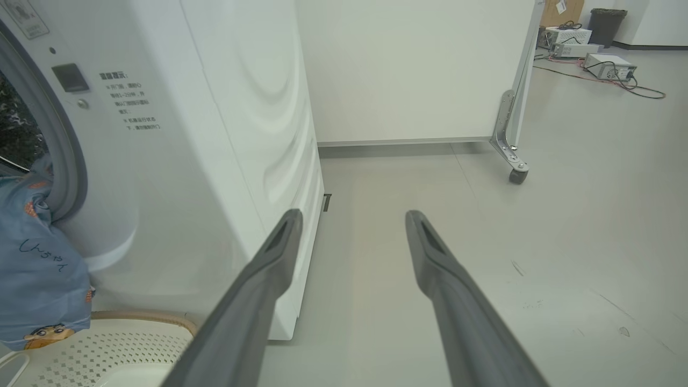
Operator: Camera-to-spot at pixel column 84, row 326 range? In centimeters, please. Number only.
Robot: 31.7
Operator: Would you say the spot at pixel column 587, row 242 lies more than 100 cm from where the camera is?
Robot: no
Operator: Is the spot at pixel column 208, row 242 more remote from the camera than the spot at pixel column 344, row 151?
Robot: no
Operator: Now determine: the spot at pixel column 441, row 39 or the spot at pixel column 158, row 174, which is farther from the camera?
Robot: spot at pixel column 441, row 39
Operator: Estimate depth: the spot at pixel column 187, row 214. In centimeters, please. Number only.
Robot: 26.5
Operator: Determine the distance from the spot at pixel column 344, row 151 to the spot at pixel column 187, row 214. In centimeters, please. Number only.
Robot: 80.3
